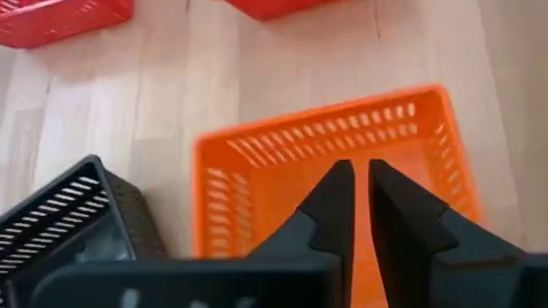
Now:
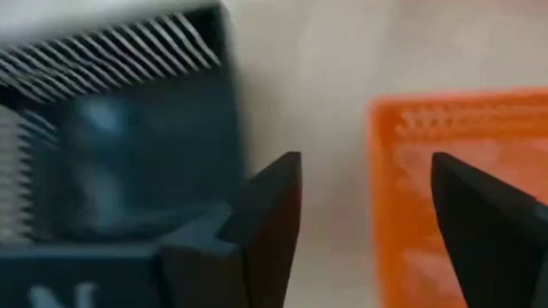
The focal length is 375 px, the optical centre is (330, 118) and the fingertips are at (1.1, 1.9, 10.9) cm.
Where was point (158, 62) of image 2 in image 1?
[74, 214]
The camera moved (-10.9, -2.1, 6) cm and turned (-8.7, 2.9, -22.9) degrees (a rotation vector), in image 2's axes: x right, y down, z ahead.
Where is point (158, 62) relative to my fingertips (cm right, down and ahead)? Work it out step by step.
Same point in image 1: (74, 214)
Lens distortion: small
Corrected for the turn = (74, 214) rotated by (8.7, -2.9, 22.9) degrees = (41, 46)
Parallax in x = 41 − 158 = -117 px
Pixels from centre = 41 − 330 = -289 px
Depth = (focal length × move right − pixels from centre × move ahead) / parallax = (375 × (-10.9) − (-289) × 6) / (-117) = (-4087.5 − (-1734)) / (-117) = -2353.5 / (-117) = 20.1 cm
Right of the camera = (x − centre x) × depth / focal length = (158 − 330) × 20.1 / 375 = -9.2 cm
Down from the camera = (y − centre y) × depth / focal length = (62 − 118) × 20.1 / 375 = -3.0 cm
Offset = (right, down, depth) − fingertips = (-9.2, -3.0, 20.1) − (1.1, 1.9, 10.9) = (-10.3, -4.9, 9.2) cm
Between the fingers? no
